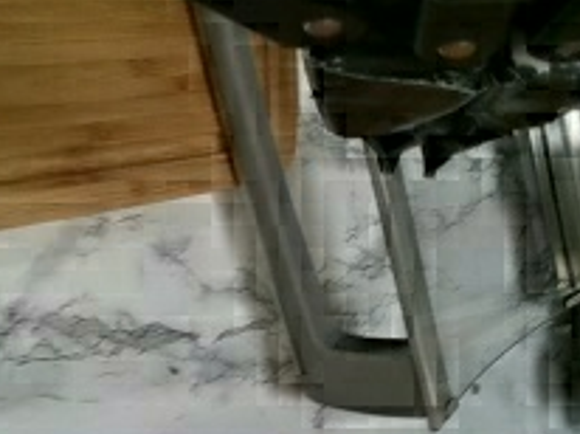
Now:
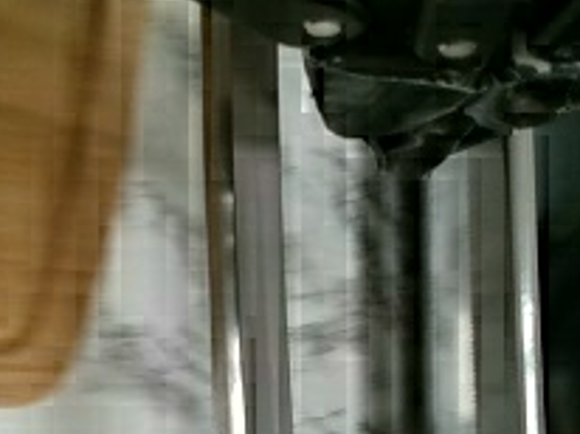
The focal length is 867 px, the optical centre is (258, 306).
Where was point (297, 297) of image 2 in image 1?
hidden
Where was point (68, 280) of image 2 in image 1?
[283, 88]
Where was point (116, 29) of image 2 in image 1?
out of view
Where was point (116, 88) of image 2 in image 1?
out of view
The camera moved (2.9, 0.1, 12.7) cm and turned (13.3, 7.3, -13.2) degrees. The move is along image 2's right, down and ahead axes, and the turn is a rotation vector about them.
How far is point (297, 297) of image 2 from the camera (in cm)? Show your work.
In image 1: hidden, so can't triangulate
Estimated depth: about 33.9 cm
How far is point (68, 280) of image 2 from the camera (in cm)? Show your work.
In image 1: (283, 88)
Lens distortion: small
Corrected for the turn = (283, 88) rotated by (-13.3, -7.3, 13.2) degrees = (199, 291)
Shift in x = 199 - 68 = 131 px
Pixels from centre = 199 - 258 = -59 px
Depth = (focal length * move right - pixels from centre * move ahead) / shift = (867 * 2.9 - (-59) * 12.7) / 131 = (2514.3 - (-749.3)) / 131 = 3263.6 / 131 = 24.9 cm
